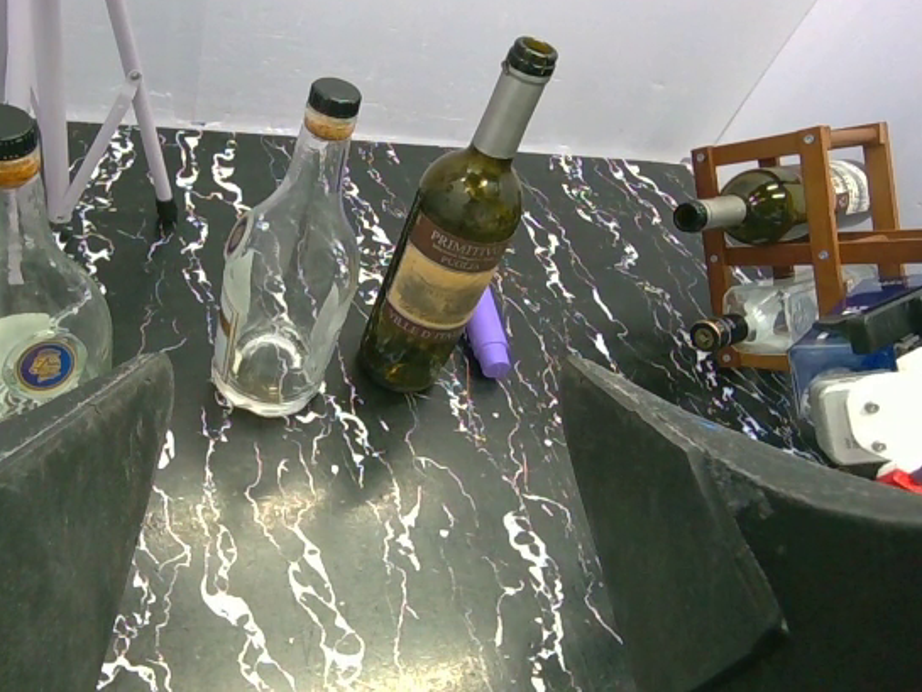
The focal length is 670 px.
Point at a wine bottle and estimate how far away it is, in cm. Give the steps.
Location: (462, 222)
Edge pixels: (416, 196), (513, 232)
Span in pixels = sqrt((513 - 416)^2 + (232 - 196)^2) = 103 px
True span: about 6.9 cm
Depth = focal length * true span / span in pixels = 670 * 6.9 / 103 = 44.9 cm
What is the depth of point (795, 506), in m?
0.069
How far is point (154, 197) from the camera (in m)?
0.652
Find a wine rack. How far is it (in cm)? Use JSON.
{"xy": [887, 244], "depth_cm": 55.1}
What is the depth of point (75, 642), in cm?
10.1
